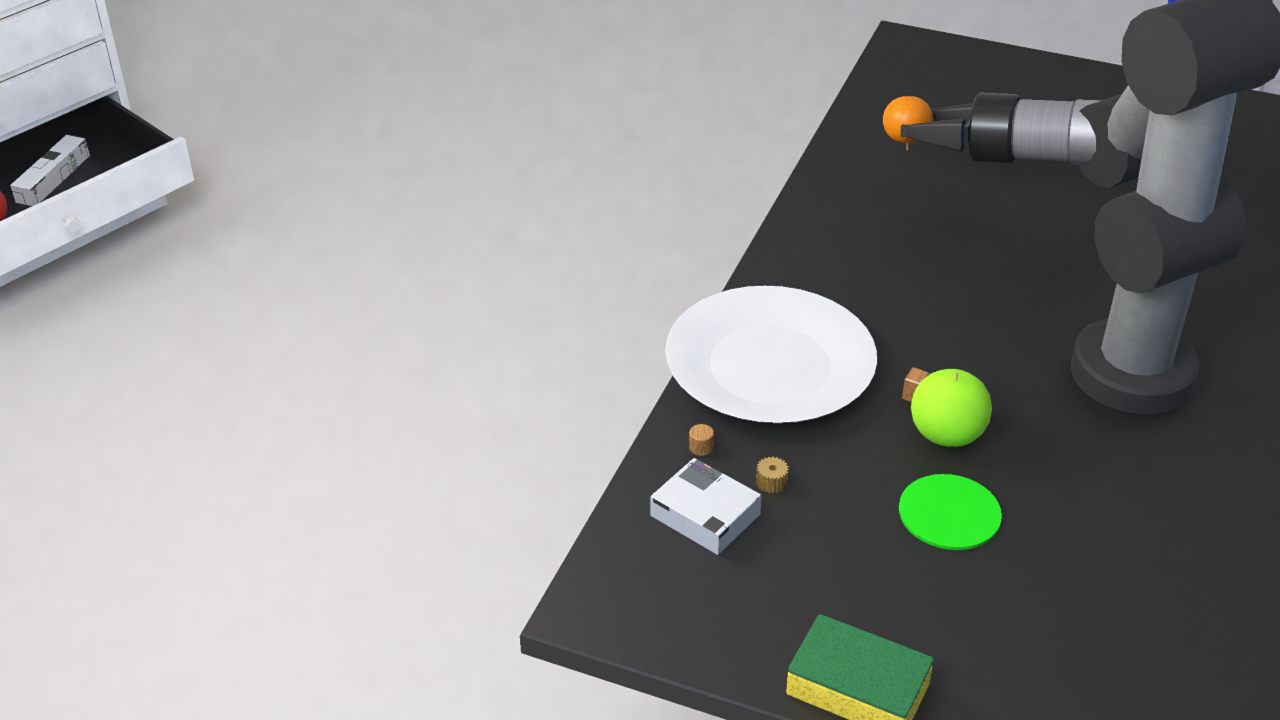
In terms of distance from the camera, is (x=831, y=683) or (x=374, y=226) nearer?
(x=831, y=683)

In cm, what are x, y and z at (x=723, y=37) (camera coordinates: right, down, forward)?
(18.4, -71.2, 356.2)

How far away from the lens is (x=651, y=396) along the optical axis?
2.66m

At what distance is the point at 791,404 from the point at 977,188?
495mm

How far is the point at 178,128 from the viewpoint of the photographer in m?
3.28

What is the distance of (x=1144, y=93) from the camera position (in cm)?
154.2

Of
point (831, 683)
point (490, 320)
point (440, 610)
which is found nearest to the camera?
point (831, 683)

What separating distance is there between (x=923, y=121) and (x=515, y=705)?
943 mm

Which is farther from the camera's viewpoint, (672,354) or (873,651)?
(672,354)

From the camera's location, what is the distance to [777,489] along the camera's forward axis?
5.382 feet

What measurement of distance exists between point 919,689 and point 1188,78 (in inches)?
24.01

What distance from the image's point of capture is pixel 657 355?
2.74 metres

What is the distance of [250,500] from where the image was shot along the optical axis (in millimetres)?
2481

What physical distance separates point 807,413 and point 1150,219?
398 millimetres

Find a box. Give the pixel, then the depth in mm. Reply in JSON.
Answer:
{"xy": [706, 505], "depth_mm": 1591}

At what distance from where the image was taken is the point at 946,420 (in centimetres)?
164.8

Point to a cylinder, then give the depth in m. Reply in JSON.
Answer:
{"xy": [701, 439], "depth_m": 1.671}

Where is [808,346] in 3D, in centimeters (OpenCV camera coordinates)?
(18.9, -1.5, 181.4)

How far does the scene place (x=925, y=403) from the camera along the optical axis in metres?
1.66
